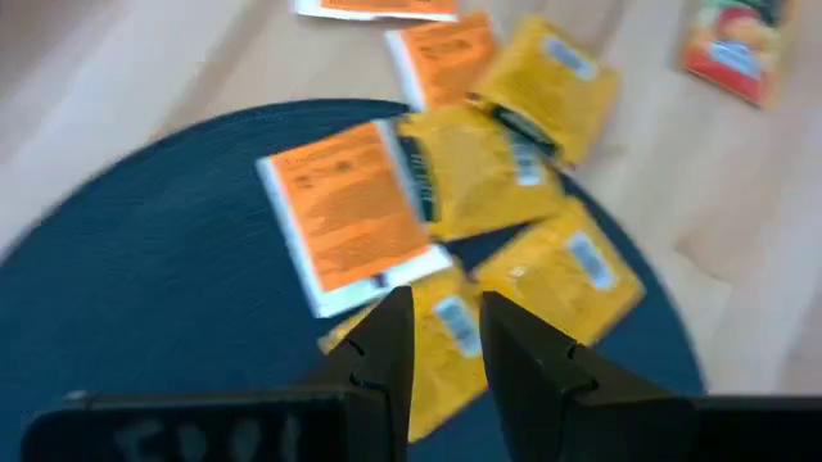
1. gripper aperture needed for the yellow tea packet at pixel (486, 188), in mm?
67 millimeters
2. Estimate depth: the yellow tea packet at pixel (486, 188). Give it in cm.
20.5 centimeters
